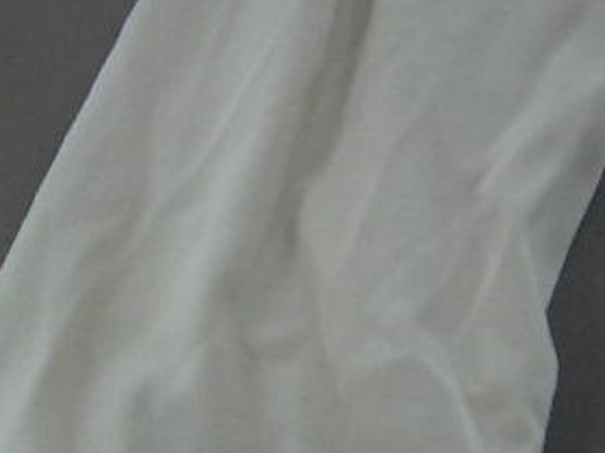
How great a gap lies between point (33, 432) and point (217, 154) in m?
0.06

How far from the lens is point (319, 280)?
182 mm

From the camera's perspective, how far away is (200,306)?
0.584 ft

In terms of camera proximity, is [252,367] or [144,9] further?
[144,9]

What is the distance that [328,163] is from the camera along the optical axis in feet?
0.63

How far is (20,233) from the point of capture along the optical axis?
18.9 centimetres

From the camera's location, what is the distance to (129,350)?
6.96 inches

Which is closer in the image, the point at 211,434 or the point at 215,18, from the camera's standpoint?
the point at 211,434

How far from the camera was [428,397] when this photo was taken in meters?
0.17

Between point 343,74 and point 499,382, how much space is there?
0.07 meters

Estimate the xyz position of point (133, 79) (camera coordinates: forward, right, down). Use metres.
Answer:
(0.199, -0.033, -0.029)

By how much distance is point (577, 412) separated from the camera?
181mm

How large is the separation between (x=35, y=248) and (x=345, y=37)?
73 millimetres

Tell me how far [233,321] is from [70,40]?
0.07 m

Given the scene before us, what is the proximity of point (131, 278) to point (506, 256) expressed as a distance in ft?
0.22

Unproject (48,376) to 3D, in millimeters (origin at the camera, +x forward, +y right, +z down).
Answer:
(175, -44, 26)

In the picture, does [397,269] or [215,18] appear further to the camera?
[215,18]

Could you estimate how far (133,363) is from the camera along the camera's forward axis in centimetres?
17.5

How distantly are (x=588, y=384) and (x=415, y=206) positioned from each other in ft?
0.15

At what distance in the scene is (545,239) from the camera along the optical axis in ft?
0.61

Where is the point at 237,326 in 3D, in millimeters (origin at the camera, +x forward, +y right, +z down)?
(178, -12, 18)
